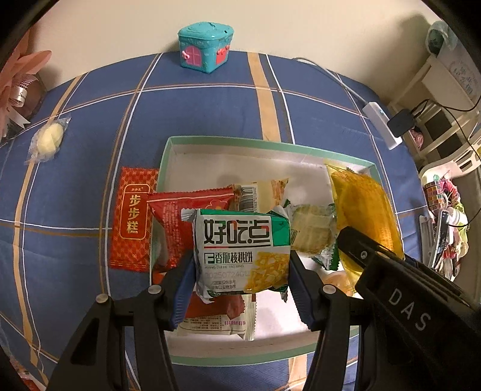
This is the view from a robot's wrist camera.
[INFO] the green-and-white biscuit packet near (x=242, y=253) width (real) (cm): 5.8
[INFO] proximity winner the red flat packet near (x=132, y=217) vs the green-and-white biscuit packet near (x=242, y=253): green-and-white biscuit packet
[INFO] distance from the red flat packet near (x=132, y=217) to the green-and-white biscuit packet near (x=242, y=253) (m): 0.131
